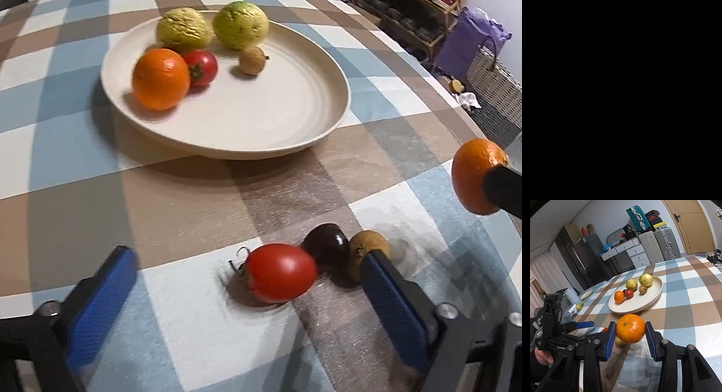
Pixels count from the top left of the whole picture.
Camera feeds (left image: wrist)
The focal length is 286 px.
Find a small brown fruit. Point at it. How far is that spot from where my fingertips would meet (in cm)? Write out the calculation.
Where the fingertips would meet: pixel (247, 243), depth ≈ 13.1 cm
Small brown fruit: pixel (253, 60), depth ≈ 22.6 cm
Ahead = object depth − fingertip depth = 22.6 − 13.1 = 9.5 cm
Right of the fingertips ≈ 0.5 cm
Down from the fingertips ≈ -12.5 cm
Total distance = √(ahead² + right² + down²) = √(9.5² + 0.5² + (-12.5)²) = 15.7 cm
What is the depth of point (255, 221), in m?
0.161
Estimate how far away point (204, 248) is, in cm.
14.5
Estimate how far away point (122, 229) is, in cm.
14.2
